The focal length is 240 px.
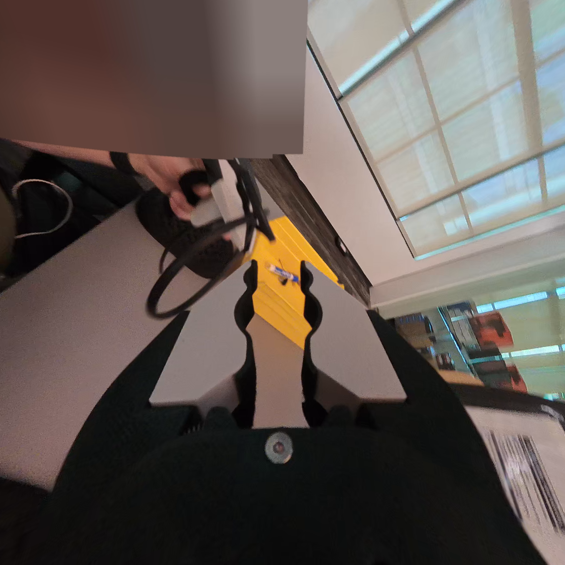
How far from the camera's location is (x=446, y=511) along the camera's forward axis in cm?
4.2

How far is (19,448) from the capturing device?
219 millimetres

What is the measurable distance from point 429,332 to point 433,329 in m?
0.43

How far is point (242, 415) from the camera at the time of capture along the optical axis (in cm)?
40.3

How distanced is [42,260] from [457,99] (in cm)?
313.6

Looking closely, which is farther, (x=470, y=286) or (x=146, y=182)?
(x=470, y=286)

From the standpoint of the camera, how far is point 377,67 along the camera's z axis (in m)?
2.11

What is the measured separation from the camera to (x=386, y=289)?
3.62 m

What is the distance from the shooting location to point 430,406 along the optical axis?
6.2 cm

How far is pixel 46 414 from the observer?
0.24m

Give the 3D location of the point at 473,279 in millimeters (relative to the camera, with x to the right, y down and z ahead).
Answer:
(2318, -34, 2884)

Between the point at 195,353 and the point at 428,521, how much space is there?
66 mm

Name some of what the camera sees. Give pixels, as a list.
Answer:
- yellow bin (284, 293)

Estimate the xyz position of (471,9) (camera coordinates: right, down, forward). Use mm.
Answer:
(1443, -2084, 1812)

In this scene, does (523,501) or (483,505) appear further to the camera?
(523,501)

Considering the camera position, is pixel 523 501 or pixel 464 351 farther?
pixel 464 351

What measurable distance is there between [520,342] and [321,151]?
4675mm

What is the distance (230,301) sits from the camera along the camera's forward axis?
99 millimetres
